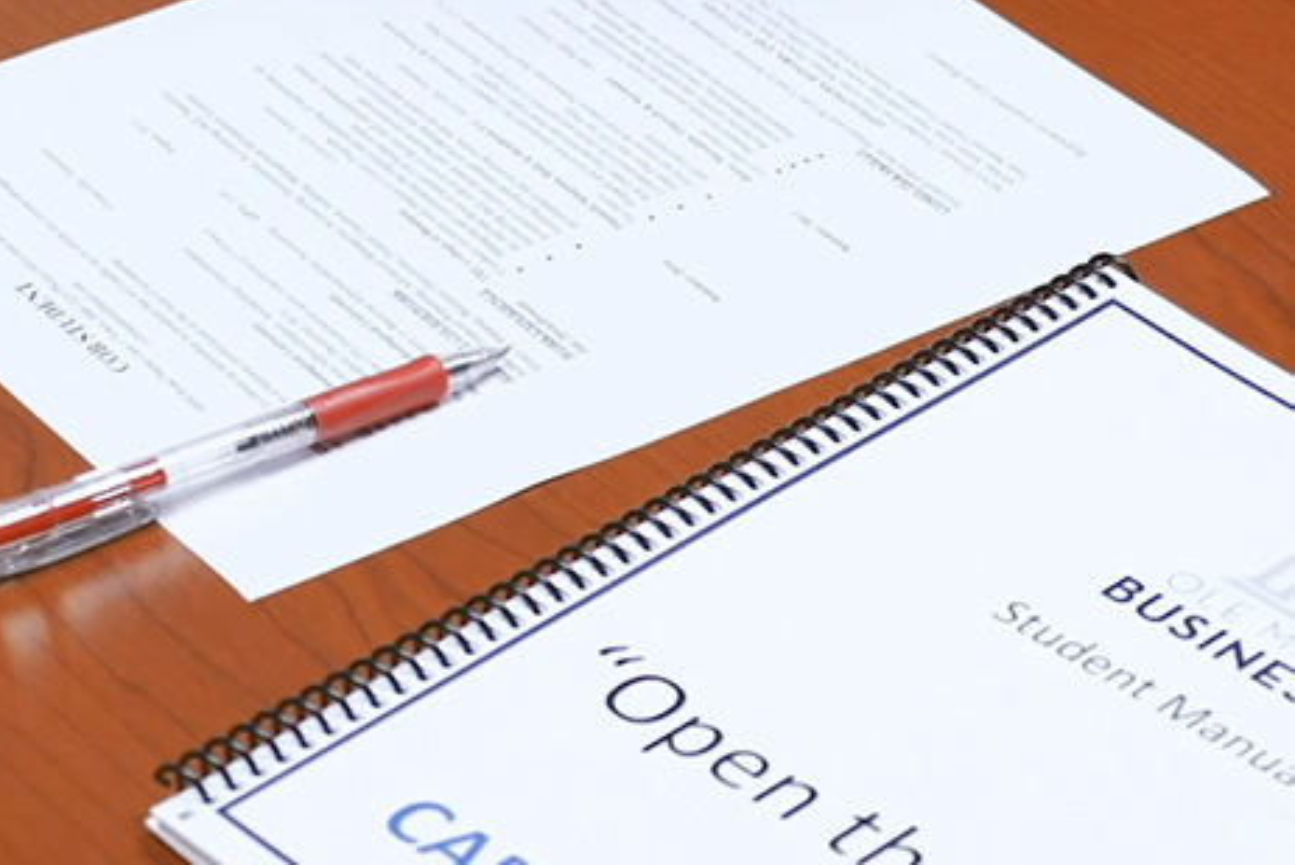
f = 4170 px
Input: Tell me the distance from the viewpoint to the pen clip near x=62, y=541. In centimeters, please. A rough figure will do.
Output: roughly 85 centimeters
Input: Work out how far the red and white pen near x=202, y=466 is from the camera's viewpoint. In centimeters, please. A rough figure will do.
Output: roughly 86 centimeters
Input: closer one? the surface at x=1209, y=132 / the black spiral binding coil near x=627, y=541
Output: the black spiral binding coil near x=627, y=541
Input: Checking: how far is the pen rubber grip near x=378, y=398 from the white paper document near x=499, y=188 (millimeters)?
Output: roughly 90 millimeters
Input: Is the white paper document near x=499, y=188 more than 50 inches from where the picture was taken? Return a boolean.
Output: false
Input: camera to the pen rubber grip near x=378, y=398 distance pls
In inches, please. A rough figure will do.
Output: roughly 34 inches
